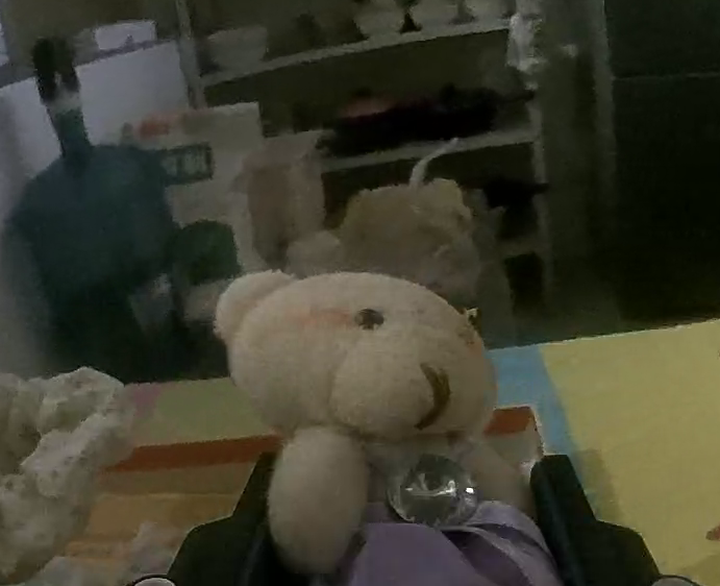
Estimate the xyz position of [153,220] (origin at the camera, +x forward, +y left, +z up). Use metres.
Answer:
(1.019, 0.341, 0.119)

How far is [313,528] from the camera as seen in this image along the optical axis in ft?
0.305

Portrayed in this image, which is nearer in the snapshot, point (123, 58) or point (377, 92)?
point (123, 58)

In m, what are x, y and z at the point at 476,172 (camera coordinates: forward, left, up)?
(1.925, -0.354, 0.369)

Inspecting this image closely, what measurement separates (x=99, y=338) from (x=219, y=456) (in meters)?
0.851

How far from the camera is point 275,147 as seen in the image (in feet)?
4.597

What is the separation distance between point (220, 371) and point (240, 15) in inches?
54.75

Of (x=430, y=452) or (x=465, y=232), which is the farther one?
(x=465, y=232)

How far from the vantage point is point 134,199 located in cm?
98.9

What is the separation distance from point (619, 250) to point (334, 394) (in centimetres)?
180.9

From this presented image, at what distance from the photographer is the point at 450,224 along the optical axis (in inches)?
41.35

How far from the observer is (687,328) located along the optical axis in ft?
1.196

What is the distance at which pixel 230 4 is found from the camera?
76.49 inches

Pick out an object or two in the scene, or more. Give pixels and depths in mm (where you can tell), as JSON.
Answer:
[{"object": "cream teddy bear", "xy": [362, 362], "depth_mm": 111}, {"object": "cloth", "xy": [18, 477]}]

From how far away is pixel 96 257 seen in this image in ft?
3.260

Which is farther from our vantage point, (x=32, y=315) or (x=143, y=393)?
(x=32, y=315)

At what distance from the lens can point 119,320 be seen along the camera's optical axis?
102.6 cm

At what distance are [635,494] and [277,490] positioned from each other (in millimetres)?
212
